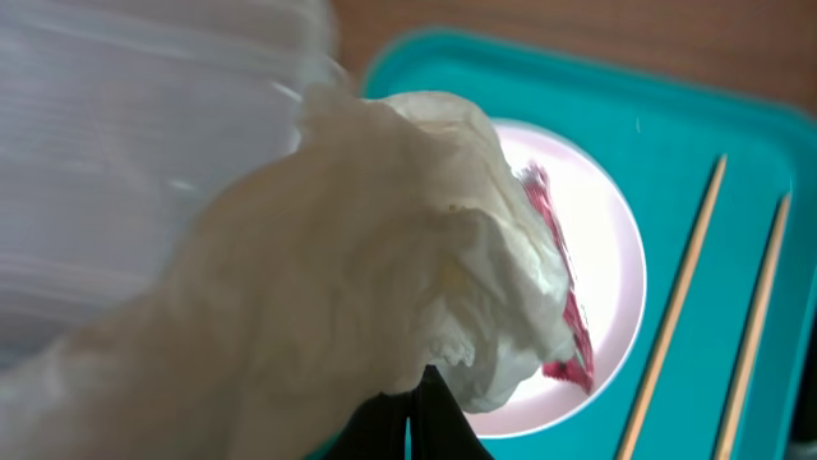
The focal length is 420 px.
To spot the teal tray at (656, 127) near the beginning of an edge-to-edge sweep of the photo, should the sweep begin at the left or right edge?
right
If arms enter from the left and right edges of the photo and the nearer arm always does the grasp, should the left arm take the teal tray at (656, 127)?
no
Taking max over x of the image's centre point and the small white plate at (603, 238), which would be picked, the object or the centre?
the object
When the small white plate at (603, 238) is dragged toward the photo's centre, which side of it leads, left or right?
left
